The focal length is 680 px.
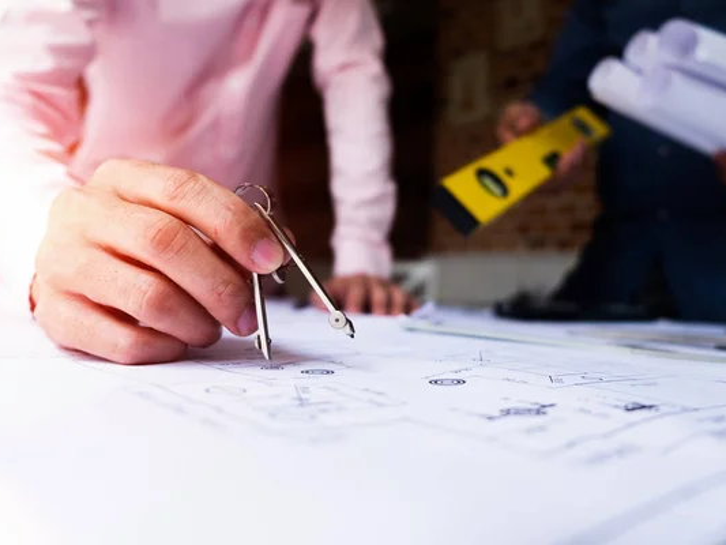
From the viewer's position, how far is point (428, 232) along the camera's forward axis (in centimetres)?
361

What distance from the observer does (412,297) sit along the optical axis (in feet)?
2.77

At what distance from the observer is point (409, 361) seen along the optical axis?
0.43 meters

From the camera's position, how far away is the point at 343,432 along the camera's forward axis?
0.85 ft

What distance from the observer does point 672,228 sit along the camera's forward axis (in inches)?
40.6

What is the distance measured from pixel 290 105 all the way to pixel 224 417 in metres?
4.38

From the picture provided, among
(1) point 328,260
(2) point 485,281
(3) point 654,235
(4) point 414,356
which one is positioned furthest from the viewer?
(1) point 328,260

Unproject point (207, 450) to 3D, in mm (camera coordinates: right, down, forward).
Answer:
(-54, 61, 236)

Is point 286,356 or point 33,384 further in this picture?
point 286,356

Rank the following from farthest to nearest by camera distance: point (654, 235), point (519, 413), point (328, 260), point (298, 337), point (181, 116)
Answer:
1. point (328, 260)
2. point (654, 235)
3. point (181, 116)
4. point (298, 337)
5. point (519, 413)

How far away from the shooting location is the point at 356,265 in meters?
0.94

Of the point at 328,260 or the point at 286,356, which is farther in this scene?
the point at 328,260

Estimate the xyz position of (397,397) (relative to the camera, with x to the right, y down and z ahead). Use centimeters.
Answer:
(2, 6, 32)

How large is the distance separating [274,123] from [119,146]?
11.7 inches

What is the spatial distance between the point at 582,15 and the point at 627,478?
112cm

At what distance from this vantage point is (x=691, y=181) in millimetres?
1016

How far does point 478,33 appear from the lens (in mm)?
3017

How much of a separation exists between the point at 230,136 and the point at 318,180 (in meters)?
3.52

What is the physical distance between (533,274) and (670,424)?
2512 millimetres

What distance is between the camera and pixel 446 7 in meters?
3.20

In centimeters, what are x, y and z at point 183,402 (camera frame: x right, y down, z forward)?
(-8, 6, 30)

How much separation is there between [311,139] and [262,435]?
14.0 ft
